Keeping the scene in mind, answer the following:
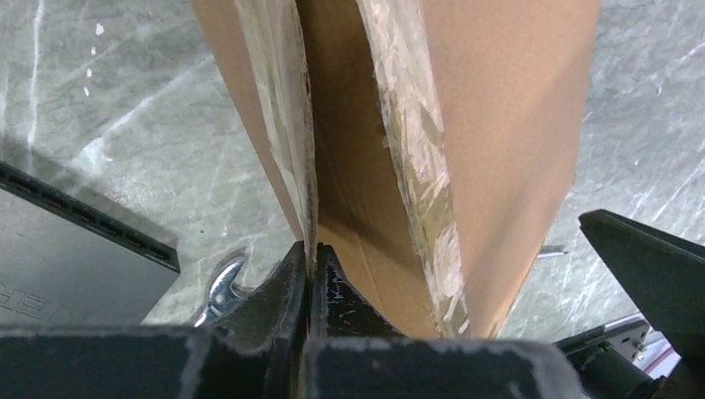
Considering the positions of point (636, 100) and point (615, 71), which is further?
point (636, 100)

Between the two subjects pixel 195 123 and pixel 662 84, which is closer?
pixel 195 123

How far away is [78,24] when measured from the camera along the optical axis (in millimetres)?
191

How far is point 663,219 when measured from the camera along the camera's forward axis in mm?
492

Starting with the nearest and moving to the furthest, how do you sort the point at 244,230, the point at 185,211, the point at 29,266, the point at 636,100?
the point at 29,266, the point at 185,211, the point at 244,230, the point at 636,100

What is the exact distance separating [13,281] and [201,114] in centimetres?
12.1

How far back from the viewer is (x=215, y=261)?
26.9 centimetres

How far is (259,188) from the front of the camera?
26.3cm

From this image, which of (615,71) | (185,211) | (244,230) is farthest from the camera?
(615,71)

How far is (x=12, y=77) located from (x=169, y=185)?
8.6 centimetres

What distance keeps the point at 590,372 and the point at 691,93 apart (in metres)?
0.314

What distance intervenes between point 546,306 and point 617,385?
0.132 metres

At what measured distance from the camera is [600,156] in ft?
1.301

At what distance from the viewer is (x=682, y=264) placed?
0.174 metres

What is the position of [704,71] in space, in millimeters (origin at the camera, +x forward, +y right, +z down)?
(414, 326, -119)

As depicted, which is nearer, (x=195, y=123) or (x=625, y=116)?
(x=195, y=123)

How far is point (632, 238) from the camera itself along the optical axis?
0.185 meters

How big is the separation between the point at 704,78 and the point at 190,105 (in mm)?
462

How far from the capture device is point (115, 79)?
8.10 inches

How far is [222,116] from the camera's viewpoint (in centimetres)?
23.5

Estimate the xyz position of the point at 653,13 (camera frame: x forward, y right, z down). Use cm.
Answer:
(35.2, 23.8, -14.7)

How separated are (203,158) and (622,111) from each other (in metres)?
0.353

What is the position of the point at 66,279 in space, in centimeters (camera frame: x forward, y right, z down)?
(20.9, -14.2, 4.0)
